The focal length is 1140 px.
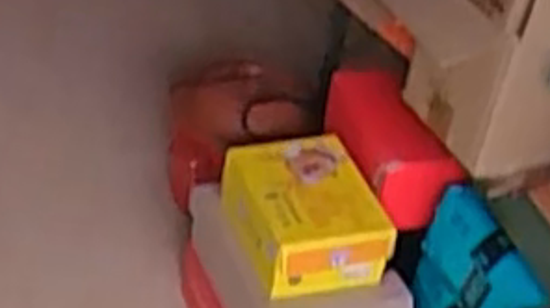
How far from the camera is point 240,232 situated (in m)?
1.395

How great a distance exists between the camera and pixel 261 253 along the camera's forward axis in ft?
4.598

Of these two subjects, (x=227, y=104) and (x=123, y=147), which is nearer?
(x=227, y=104)

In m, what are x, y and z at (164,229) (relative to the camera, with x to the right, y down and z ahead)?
(-0.168, 0.114, 1.721)

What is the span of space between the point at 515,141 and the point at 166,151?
1.967 feet

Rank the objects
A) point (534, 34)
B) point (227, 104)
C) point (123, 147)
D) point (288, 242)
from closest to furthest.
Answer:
point (534, 34) < point (288, 242) < point (227, 104) < point (123, 147)

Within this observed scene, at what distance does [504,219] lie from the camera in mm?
1276

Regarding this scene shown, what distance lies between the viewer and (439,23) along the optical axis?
1.231m

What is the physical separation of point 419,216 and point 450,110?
7.02 inches

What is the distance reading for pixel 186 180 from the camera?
1.647 m

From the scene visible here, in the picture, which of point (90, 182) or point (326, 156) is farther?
point (90, 182)

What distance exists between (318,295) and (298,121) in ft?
1.066

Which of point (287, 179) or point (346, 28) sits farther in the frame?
point (346, 28)

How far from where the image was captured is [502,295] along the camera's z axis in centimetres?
129.2

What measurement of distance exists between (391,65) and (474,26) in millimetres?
326

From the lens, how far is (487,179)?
4.217ft

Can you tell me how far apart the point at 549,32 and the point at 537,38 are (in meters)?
0.013

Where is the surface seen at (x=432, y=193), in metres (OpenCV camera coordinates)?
(0.192, 0.049, 1.407)

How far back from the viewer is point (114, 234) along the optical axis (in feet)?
5.871

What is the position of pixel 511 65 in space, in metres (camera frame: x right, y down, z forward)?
(0.242, -0.090, 1.184)

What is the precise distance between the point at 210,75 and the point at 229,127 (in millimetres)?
86

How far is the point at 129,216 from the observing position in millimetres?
1774

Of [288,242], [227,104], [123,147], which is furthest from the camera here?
[123,147]
